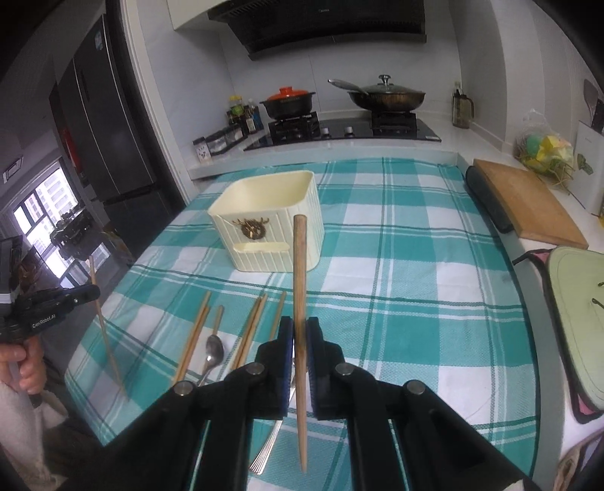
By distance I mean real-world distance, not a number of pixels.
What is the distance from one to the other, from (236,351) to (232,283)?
0.441 feet

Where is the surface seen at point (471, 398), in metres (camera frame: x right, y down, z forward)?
(0.199, 0.157, 0.174)

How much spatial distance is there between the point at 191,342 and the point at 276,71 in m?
1.310

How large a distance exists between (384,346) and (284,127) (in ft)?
3.059

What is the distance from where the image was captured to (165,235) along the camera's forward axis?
23.27 inches

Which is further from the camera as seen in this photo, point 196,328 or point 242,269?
point 242,269

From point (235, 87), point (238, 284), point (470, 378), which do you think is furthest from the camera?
point (235, 87)

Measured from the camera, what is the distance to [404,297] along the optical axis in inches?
11.94

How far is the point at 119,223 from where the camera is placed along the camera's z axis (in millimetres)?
1259

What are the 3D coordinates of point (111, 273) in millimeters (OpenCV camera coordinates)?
(-2010, 129, 1897)

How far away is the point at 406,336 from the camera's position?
0.853 feet

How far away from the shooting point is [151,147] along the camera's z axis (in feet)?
2.430

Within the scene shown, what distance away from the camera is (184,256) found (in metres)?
0.491

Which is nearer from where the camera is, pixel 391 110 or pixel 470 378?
pixel 470 378

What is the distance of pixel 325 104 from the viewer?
102.6cm

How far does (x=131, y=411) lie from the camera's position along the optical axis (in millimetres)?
231

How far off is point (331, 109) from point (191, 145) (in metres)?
0.735

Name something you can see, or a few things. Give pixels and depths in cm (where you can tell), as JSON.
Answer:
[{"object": "green mat", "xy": [574, 310]}, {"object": "cream utensil holder", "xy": [264, 227], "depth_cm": 32.6}, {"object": "fork", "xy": [264, 450], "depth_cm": 19.2}, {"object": "wooden cutting board", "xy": [529, 196]}]
